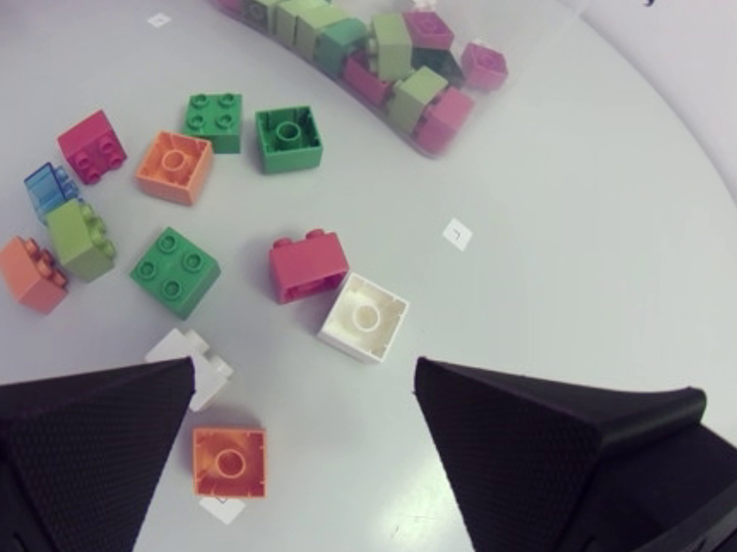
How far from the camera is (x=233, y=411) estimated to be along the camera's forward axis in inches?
6.68

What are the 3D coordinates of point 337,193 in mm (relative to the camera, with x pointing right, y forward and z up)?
(-17, 217, 46)

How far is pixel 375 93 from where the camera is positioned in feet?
0.729

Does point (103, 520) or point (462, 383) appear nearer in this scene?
point (103, 520)

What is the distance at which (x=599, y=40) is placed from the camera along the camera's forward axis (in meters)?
0.393

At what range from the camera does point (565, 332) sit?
0.229 m

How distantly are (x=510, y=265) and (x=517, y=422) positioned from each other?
0.175m

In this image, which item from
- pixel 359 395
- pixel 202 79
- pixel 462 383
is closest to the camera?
pixel 462 383

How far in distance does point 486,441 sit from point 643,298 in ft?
0.881

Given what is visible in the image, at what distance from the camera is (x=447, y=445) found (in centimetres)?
9.9

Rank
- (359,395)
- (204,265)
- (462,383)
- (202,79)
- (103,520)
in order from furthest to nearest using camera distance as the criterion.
(202,79), (359,395), (204,265), (462,383), (103,520)

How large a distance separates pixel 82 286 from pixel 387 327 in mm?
162

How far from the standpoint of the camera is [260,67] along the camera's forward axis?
233 millimetres

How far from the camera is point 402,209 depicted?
0.224 m

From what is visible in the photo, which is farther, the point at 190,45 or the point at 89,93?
the point at 190,45

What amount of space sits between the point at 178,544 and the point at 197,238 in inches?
6.38

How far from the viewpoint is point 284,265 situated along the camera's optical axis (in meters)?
0.165

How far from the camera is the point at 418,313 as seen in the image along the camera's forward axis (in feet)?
0.680

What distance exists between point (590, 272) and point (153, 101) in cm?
32.3

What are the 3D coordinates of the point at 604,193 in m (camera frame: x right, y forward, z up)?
(0.202, 0.280, 0.066)

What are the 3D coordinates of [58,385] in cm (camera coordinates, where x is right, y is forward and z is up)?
(-5.8, 5.5, -2.2)

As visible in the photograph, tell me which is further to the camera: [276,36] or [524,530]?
[276,36]

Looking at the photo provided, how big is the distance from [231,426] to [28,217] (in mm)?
175
